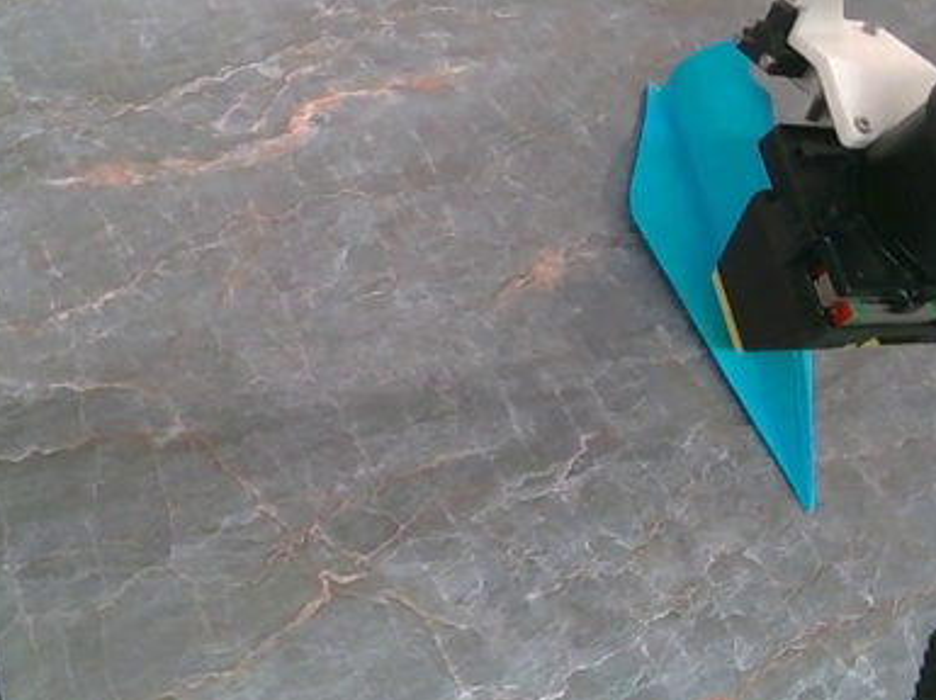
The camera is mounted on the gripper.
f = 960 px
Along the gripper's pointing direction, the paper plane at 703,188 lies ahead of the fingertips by 303mm.
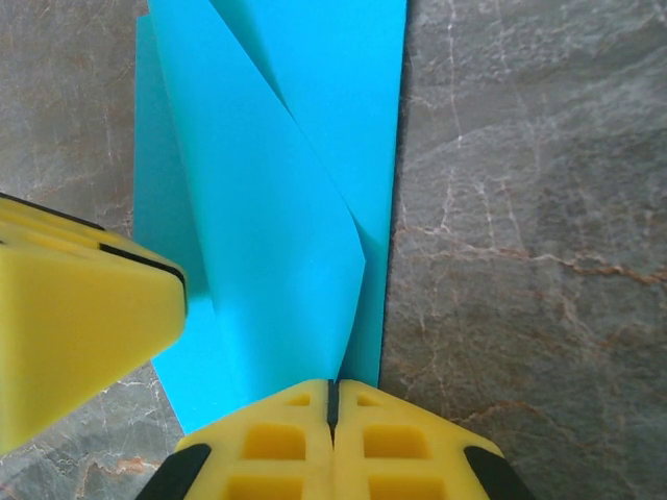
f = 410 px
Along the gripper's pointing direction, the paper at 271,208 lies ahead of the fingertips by 23mm.
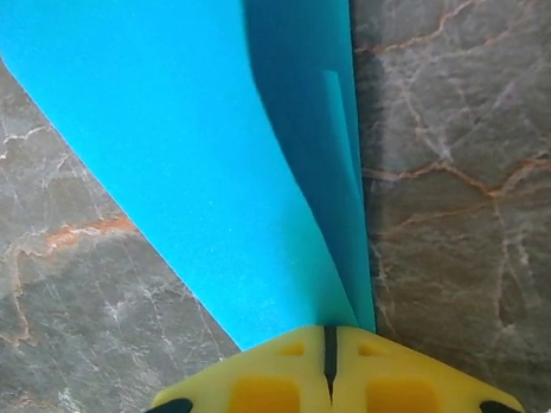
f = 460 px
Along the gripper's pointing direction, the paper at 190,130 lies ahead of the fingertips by 12mm.
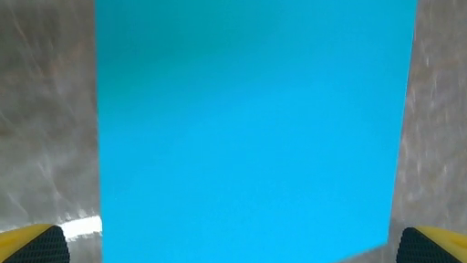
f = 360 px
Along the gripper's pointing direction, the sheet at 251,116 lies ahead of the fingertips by 83mm.
